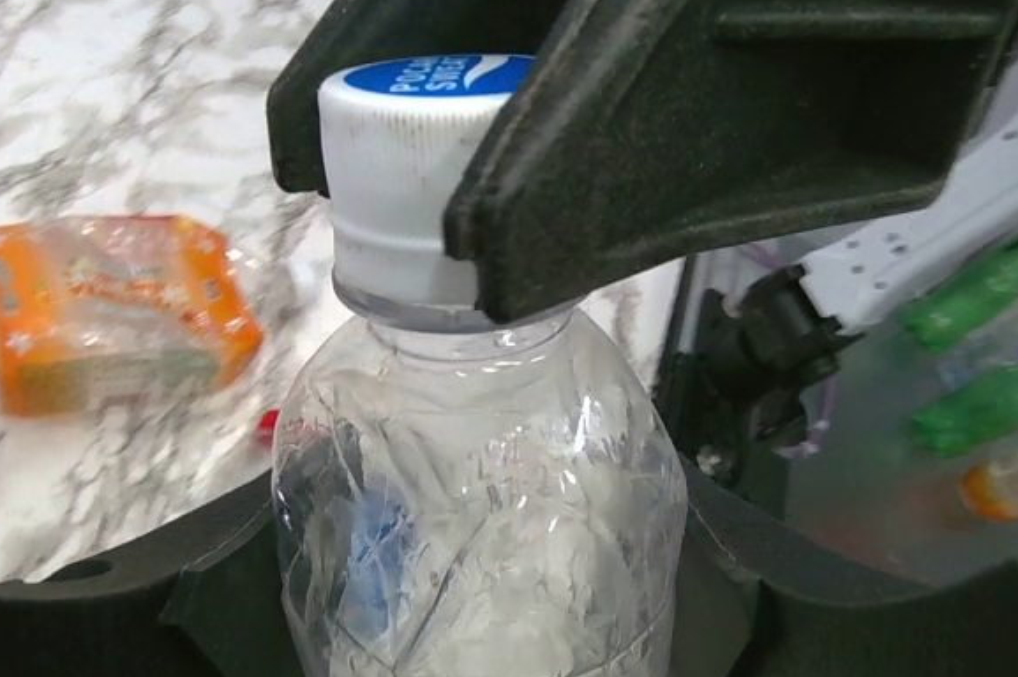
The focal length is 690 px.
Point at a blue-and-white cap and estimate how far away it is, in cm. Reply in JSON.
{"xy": [415, 134], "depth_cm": 6.5}
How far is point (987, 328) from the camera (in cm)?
76.2
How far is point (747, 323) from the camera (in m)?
0.554
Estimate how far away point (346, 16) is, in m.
0.078
